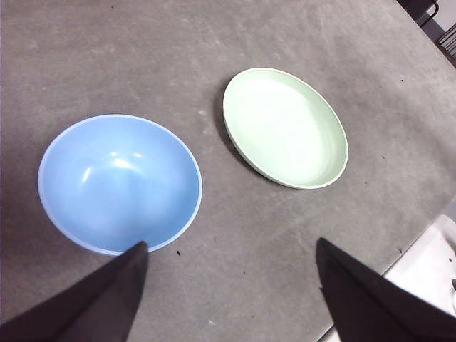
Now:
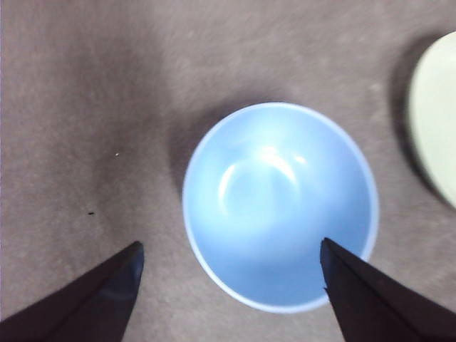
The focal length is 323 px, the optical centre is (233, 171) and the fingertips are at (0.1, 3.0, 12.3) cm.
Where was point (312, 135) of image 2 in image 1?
[150, 138]
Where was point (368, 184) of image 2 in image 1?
[195, 169]
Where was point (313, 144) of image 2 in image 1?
[153, 145]
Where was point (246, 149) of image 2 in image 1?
[99, 155]
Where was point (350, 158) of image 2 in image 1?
[182, 153]
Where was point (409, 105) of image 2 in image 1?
[224, 119]
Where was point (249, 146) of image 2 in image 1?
[100, 152]
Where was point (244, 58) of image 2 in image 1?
[93, 101]
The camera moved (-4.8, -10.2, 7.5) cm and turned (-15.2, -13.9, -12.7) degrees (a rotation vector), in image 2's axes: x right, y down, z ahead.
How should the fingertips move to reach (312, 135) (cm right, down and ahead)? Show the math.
In image 1: (150, 138)
Lens distortion: small
Without the rotation = (150, 138) rotated by (15.2, 13.9, 12.7) degrees = (246, 40)
Disparity in y = 40 - 135 = -95 px
Pixels from centre = 40 - 171 = -131 px
Depth = (focal length * move down - pixels from centre * move ahead) / disparity = (323 * (-10.2) - (-131) * 7.5) / (-95) = (-3294.6 - (-982.5)) / (-95) = -2312.1 / (-95) = 24.3 cm
Right of the camera = (x - centre x) * depth / focal length = (312 - 233) * 24.3 / 323 = 5.9 cm
Down from the camera = (y - centre y) * depth / focal length = (135 - 171) * 24.3 / 323 = -2.7 cm
Offset = (right, down, depth) - fingertips = (5.9, -2.7, 24.3) - (0.1, 3.0, 12.3) = (5.8, -5.7, 12.0) cm
Is that point where the fingertips would close? no
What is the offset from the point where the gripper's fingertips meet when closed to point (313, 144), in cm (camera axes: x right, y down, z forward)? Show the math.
In image 1: (153, 145)
Lens distortion: small
Without the rotation = (153, 145) rotated by (15.2, 13.9, 12.7) degrees = (248, 48)
Disparity in y = 48 - 144 = -96 px
Pixels from centre = 48 - 171 = -123 px
Depth = (focal length * move down - pixels from centre * move ahead) / disparity = (323 * (-10.2) - (-123) * 7.5) / (-96) = (-3294.6 - (-922.5)) / (-96) = -2372.1 / (-96) = 24.7 cm
Right of the camera = (x - centre x) * depth / focal length = (313 - 233) * 24.7 / 323 = 6.1 cm
Down from the camera = (y - centre y) * depth / focal length = (144 - 171) * 24.7 / 323 = -2.1 cm
Offset = (right, down, depth) - fingertips = (6.1, -2.1, 24.7) - (0.1, 3.0, 12.3) = (6.0, -5.1, 12.4) cm
Is that point where the fingertips would close? no
